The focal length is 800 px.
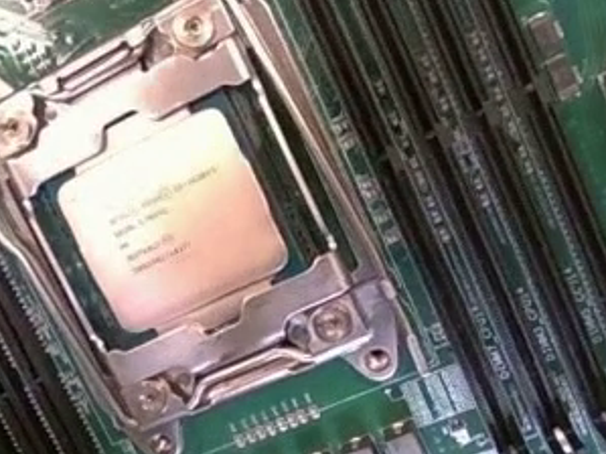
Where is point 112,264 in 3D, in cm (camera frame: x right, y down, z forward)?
(-4.3, 0.8, 17.5)

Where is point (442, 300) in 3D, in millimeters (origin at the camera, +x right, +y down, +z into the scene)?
(30, 16, 176)

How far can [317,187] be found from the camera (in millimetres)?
175

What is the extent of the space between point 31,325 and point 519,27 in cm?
12.5

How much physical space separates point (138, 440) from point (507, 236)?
0.097 meters

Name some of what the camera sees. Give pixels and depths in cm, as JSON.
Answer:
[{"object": "socket", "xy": [181, 203], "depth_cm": 17.3}]

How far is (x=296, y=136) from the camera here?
174 millimetres

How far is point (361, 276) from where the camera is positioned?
0.581 ft

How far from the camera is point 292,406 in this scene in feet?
0.607

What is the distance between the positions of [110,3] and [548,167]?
0.098 meters

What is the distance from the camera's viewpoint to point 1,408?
0.616 feet

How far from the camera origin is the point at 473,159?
171 millimetres

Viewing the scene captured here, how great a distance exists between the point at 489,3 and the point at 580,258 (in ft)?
0.178

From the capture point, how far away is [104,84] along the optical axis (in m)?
0.173

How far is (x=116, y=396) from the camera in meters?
0.184
